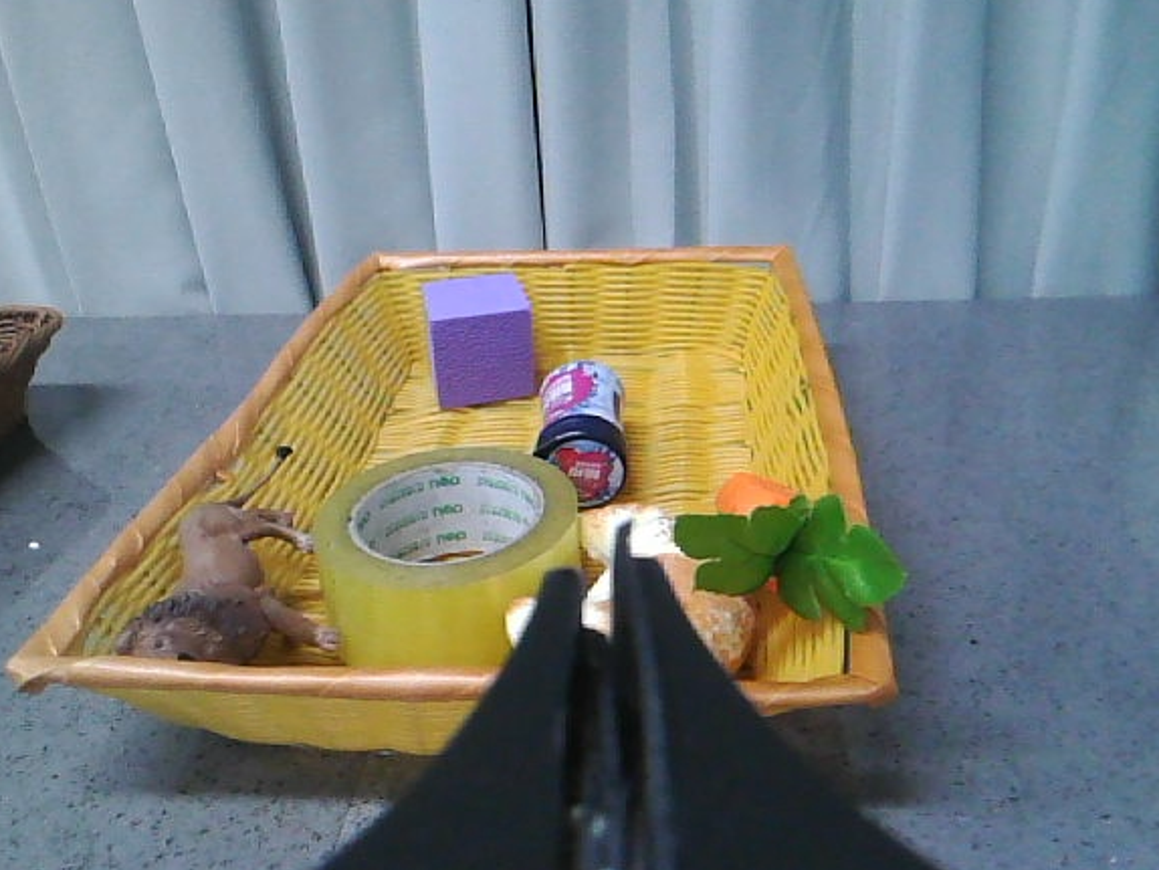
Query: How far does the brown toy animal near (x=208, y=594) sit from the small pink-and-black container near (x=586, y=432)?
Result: 189 mm
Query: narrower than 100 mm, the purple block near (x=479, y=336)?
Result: yes
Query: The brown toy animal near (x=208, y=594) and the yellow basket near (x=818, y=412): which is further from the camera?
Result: the yellow basket
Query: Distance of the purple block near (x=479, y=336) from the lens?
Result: 582 mm
